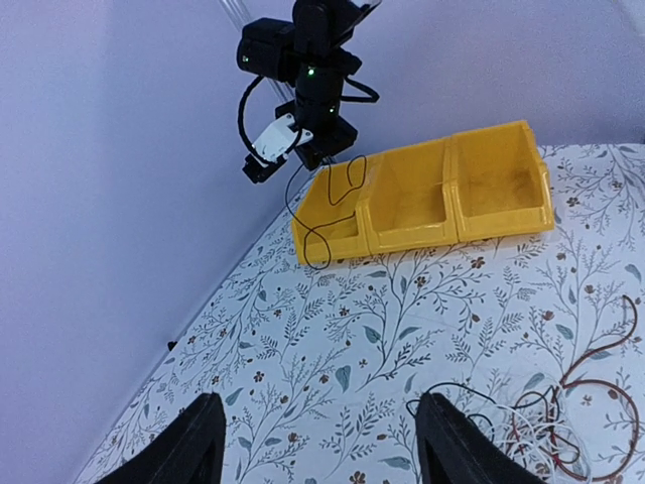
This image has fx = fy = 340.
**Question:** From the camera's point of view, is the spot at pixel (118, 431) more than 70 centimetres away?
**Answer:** No.

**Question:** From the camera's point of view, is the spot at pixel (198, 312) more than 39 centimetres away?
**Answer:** Yes.

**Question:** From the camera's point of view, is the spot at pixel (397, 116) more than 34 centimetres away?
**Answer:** Yes.

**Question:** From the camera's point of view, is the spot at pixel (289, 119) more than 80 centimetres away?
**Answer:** No.

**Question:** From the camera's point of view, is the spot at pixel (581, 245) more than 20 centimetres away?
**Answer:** Yes.

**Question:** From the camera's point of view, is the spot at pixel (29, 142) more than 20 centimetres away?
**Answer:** Yes.

